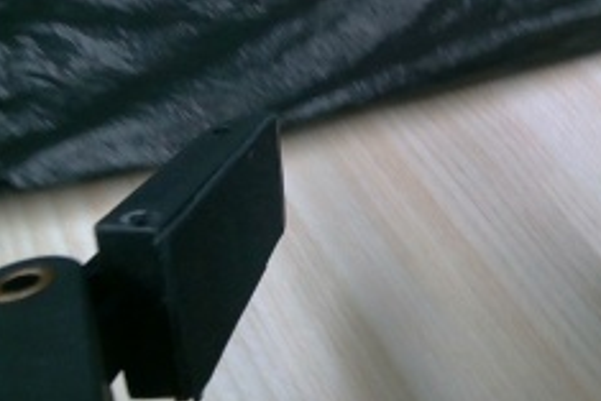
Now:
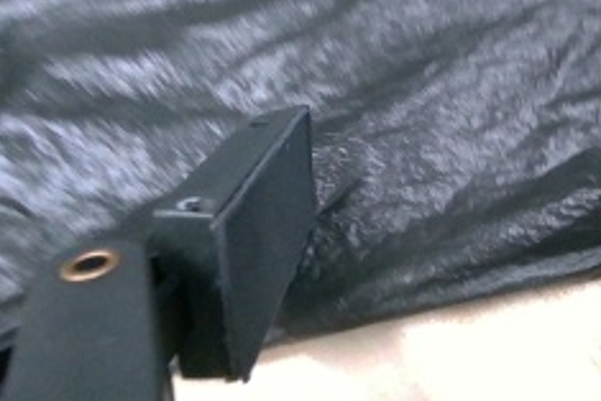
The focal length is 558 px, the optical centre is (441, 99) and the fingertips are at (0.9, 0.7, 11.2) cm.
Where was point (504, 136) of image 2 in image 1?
[400, 19]
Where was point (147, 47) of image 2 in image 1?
out of view
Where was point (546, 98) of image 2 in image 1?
out of view
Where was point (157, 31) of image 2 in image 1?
out of view
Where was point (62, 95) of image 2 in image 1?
[78, 11]
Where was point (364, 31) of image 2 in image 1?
out of view
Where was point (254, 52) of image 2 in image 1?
out of view
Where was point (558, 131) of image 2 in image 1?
[440, 15]
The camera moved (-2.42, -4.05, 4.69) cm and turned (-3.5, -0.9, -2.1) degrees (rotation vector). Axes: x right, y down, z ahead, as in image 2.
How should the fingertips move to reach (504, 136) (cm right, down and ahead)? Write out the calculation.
Match in image 1: (400, 19)
Lens distortion: small
With the camera's turn undone = (400, 19) rotated by (3.5, 0.9, 2.1) degrees = (412, -17)
Disparity in y = -17 - 136 = -153 px
Pixels from centre = -17 - 99 = -116 px
Depth = (focal length · move down - pixels from centre · move ahead) / disparity = (558 · (-4.05) - (-116) · 4.69) / (-153) = (-2259.9 - (-544.04)) / (-153) = -1715.86 / (-153) = 11.2 cm
Right of the camera = (x - centre x) · depth / focal length = (504 - 441) · 11.2 / 558 = 1.3 cm
Down from the camera = (y - centre y) · depth / focal length = (136 - 99) · 11.2 / 558 = 0.7 cm
From the fingertips = (right, down, depth) - fingertips = (1.3, 0.7, 11.2) - (0.9, 0.7, 11.2) = (0.4, 0.0, 0.0) cm
Would the fingertips close on that exact spot? yes
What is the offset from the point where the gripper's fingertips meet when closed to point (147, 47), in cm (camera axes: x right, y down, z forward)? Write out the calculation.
Match in image 1: out of view, so can't triangulate
Estimated depth ≈ 13.0 cm
Right of the camera = (x - centre x) · depth / focal length = (147 - 441) · 13.0 / 558 = -6.8 cm
Down from the camera = (y - centre y) · depth / focal length = (47 - 99) · 13.0 / 558 = -1.2 cm
From the fingertips = (right, down, depth) - fingertips = (-6.8, -1.2, 13.0) - (0.9, 0.7, 11.2) = (-7.7, -1.9, 1.8) cm
Would the fingertips close on that exact spot? no
